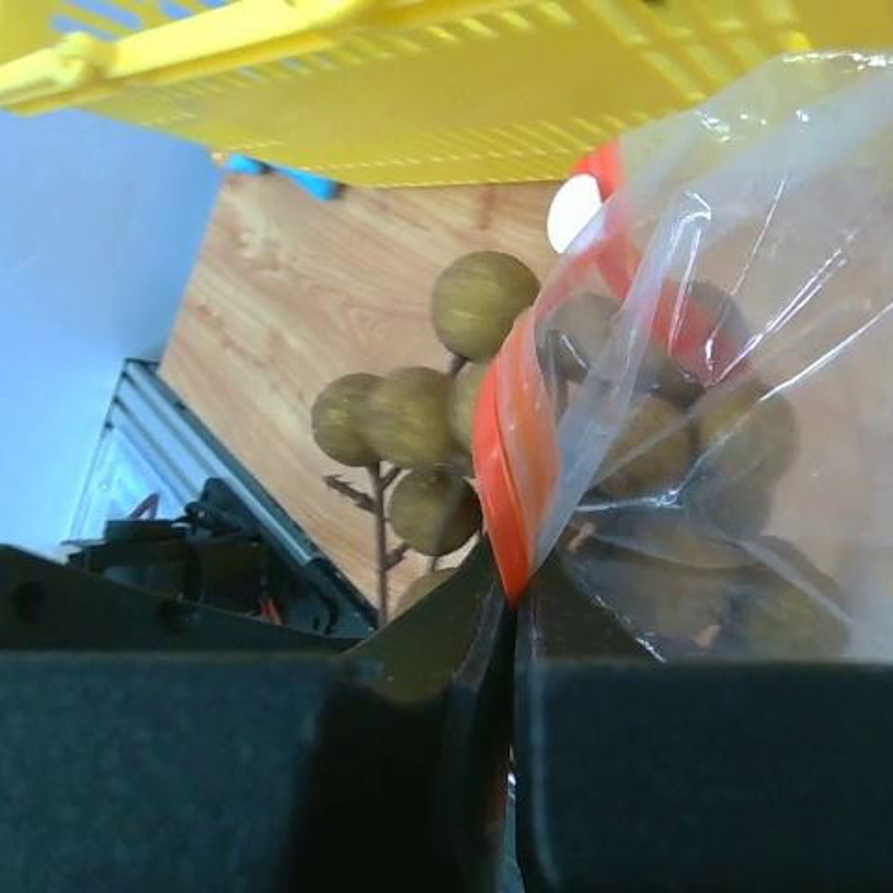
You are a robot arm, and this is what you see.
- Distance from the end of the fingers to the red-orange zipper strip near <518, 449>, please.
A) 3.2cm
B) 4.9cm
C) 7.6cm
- A)
